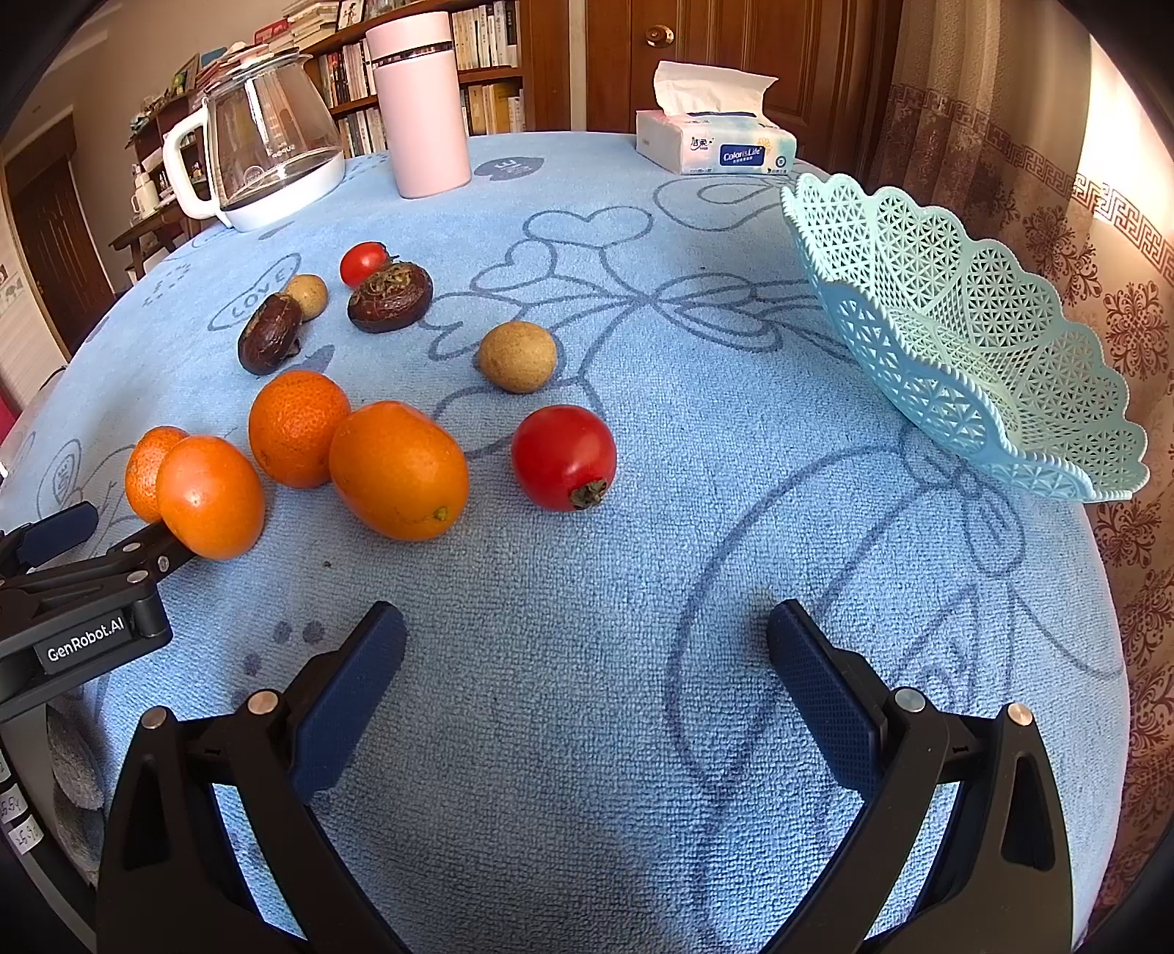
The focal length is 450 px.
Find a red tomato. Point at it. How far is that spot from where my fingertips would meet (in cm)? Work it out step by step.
Where the fingertips would meet: pixel (586, 605), depth ≈ 12.9 cm
Red tomato: pixel (560, 452), depth ≈ 11.5 cm
Ahead = object depth − fingertip depth = 11.5 − 12.9 = -1.4 cm
Right of the fingertips ≈ -0.7 cm
Down from the fingertips ≈ -4.4 cm
Distance = √(ahead² + right² + down²) = √((-1.4)² + (-0.7)² + (-4.4)²) = 4.7 cm
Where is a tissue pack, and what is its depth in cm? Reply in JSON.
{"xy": [690, 144], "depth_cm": 28.3}
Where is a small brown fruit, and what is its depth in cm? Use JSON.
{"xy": [515, 356], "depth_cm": 14.2}
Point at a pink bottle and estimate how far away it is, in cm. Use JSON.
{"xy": [413, 130], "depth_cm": 24.7}
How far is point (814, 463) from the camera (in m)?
0.137
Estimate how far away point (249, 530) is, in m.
0.112
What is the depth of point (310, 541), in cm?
12.3
